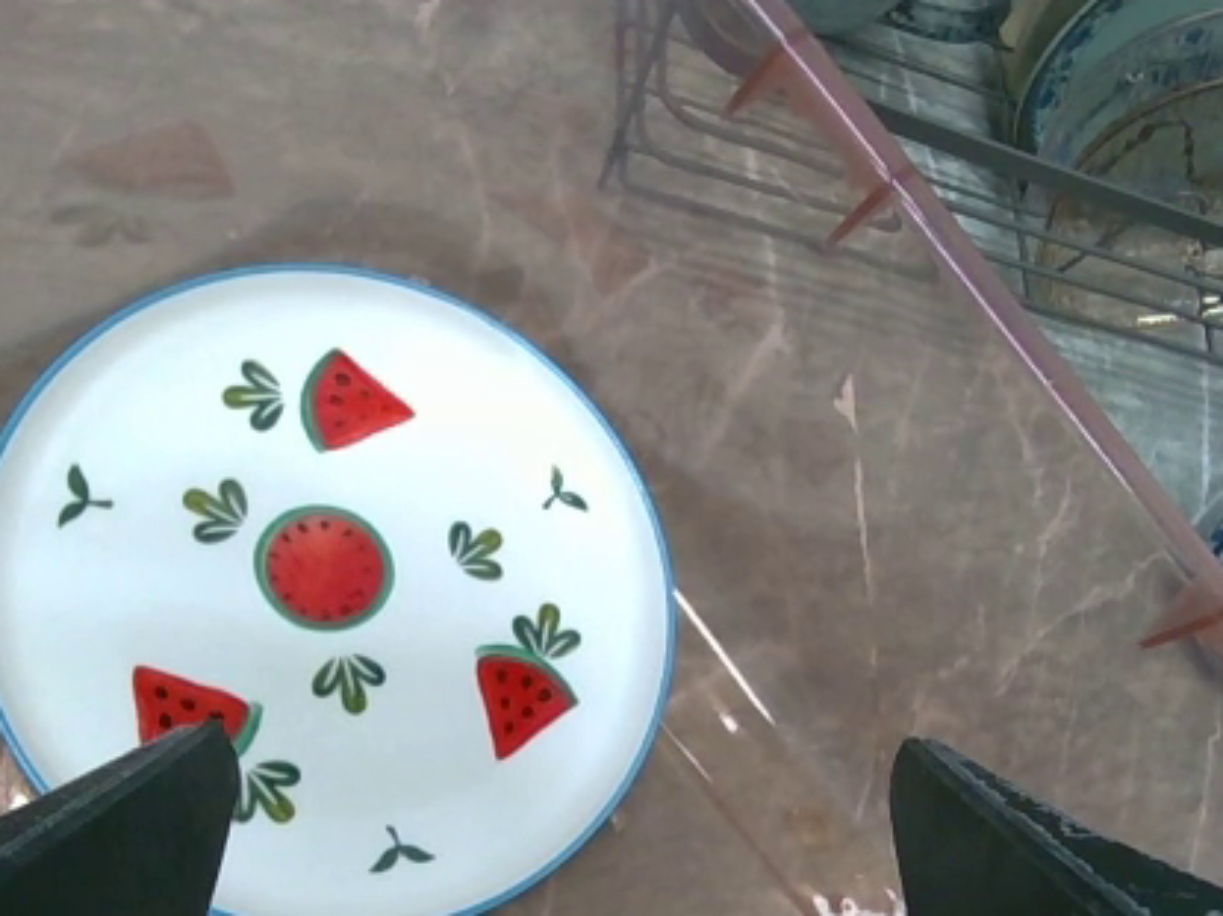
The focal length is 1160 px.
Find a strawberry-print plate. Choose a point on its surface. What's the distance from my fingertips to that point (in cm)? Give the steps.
Where the fingertips would meet: at (557, 760), depth ~ 14.9 cm
Strawberry-print plate: at (302, 511), depth ~ 35.2 cm
Forward = object depth - fingertip depth = 35.2 - 14.9 = 20.3 cm
Right of the fingertips ~ -8.6 cm
Down from the fingertips ~ -5.2 cm
Distance = sqrt(forward**2 + right**2 + down**2) = sqrt(20.3**2 + (-8.6)**2 + (-5.2)**2) = 22.7 cm
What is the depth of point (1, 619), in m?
0.307
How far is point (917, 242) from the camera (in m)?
0.288
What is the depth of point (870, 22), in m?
0.468
